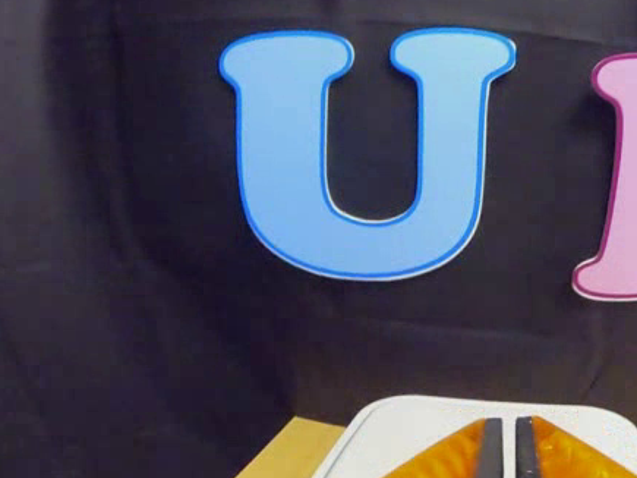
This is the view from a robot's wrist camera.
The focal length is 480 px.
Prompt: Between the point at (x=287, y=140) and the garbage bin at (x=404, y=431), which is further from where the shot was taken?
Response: the point at (x=287, y=140)

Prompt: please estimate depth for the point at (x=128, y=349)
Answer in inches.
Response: 28.8 in

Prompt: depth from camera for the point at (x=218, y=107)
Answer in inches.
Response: 21.3 in

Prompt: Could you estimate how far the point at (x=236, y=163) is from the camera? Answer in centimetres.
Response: 55.4 cm

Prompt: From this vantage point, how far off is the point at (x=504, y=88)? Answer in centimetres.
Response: 43.0 cm

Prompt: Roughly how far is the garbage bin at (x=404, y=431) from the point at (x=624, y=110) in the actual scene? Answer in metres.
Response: 0.408 m

